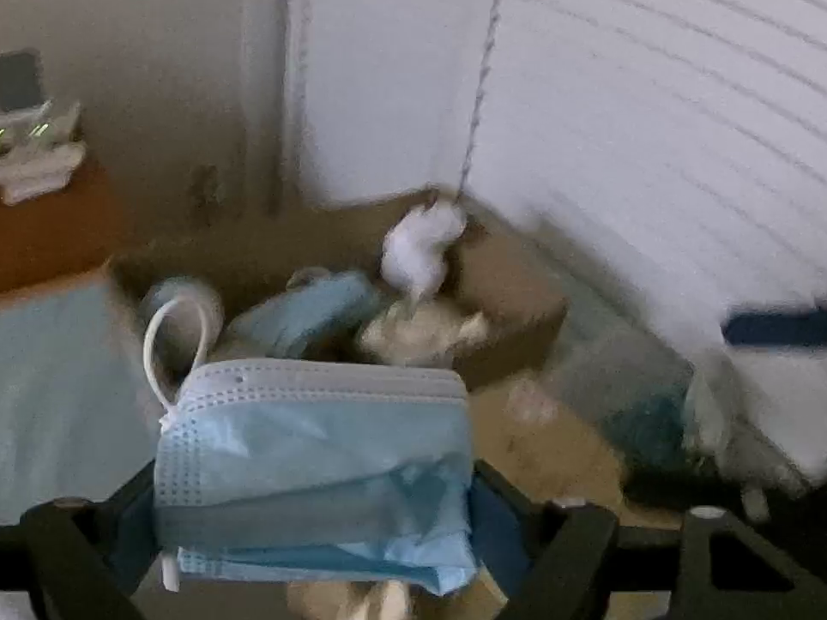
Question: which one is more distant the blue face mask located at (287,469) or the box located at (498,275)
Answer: the box

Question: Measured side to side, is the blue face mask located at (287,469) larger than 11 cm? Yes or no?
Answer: no

